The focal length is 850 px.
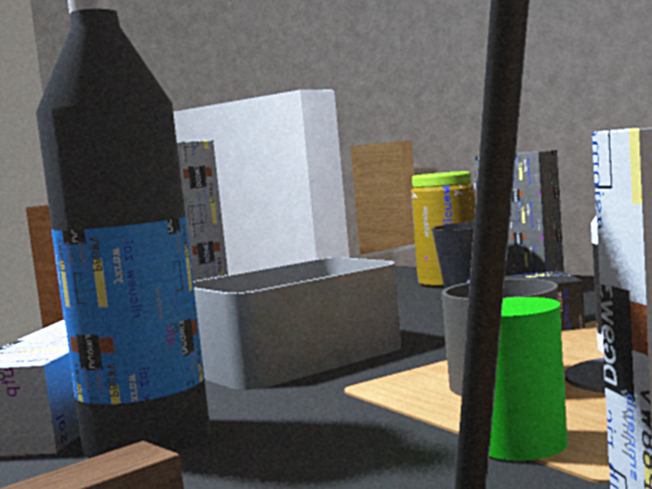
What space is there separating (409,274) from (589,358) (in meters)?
0.592

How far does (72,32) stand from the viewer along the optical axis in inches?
22.27

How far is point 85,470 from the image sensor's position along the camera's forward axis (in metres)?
0.449

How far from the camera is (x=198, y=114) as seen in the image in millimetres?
2367

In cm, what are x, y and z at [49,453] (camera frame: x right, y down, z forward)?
(-19.1, 14.5, 59.8)

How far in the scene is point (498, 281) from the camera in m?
0.281

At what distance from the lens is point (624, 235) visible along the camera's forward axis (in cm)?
38.8

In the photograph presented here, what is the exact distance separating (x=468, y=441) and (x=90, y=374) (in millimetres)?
335

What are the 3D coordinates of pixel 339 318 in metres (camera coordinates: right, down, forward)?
(0.012, 0.066, 0.757)

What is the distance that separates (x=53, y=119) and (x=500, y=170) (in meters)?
0.364

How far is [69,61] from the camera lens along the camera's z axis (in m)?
0.556

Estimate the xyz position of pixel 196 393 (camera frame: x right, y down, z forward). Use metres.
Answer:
(-0.089, 0.103, 0.588)

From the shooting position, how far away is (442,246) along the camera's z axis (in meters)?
0.949

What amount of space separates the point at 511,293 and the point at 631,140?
31.2 cm

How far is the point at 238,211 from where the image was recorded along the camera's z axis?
229.0 centimetres

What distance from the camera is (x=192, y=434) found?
58.2 cm
